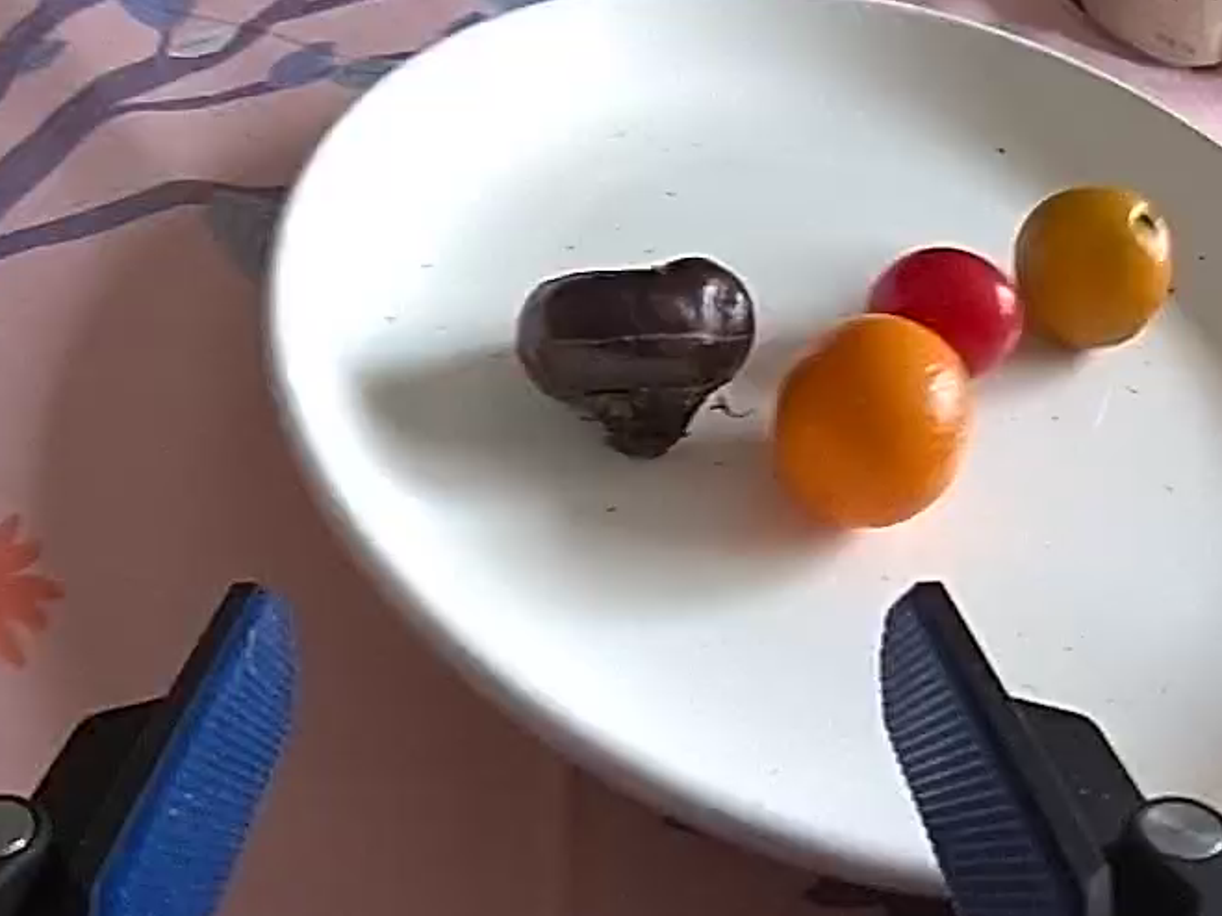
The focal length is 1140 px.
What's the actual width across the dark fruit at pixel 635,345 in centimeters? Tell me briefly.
Approximately 3.3 centimetres.
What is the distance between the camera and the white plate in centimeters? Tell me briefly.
I'd estimate 21.1 centimetres.
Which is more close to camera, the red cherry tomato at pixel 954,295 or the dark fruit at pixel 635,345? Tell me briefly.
It's the dark fruit.
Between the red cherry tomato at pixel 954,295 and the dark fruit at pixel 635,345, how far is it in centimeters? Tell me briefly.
Estimated: 7.2 centimetres.
